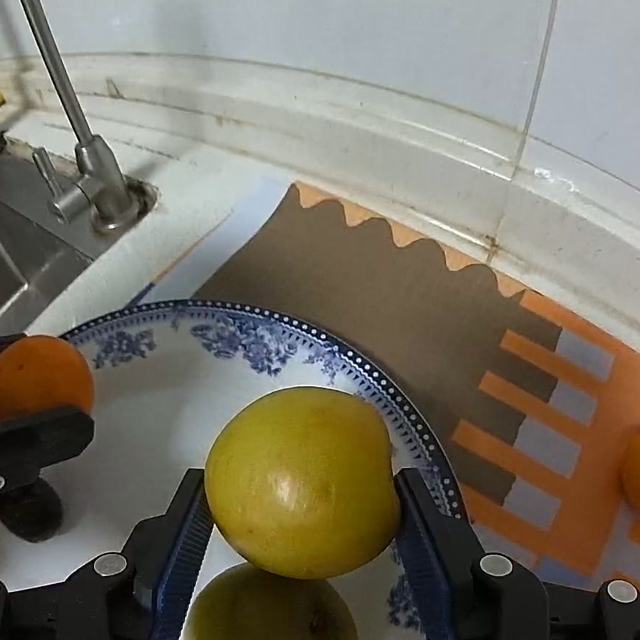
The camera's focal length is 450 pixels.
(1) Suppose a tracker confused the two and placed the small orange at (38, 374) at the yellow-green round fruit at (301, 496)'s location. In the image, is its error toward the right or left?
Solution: right
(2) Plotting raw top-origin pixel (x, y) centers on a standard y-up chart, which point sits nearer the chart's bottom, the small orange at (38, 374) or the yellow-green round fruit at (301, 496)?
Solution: the small orange
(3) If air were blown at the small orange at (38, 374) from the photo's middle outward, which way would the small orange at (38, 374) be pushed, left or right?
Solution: left
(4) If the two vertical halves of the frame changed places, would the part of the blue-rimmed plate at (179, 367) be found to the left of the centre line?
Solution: no
